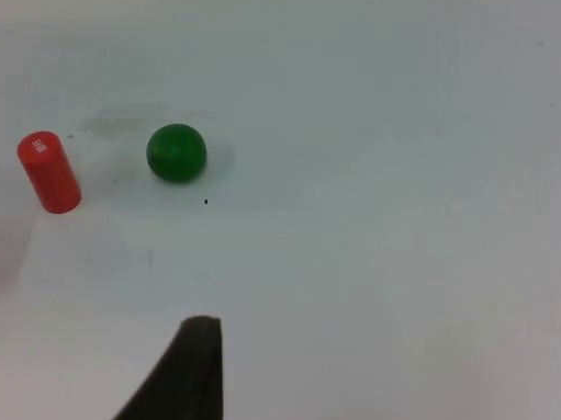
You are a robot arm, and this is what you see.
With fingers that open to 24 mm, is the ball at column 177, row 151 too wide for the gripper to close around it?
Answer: yes
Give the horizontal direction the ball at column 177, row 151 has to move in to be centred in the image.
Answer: right
